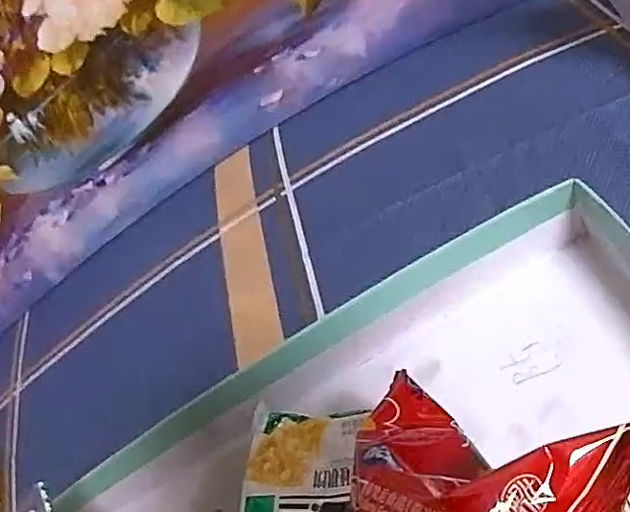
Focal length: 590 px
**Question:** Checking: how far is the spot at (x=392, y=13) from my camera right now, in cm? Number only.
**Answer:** 32.9

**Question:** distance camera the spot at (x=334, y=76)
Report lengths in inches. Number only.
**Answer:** 13.8

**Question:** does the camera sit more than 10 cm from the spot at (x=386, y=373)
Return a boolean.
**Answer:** true

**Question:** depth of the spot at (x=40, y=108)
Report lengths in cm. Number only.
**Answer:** 33.9

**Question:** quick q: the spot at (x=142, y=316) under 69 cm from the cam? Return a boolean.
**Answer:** true

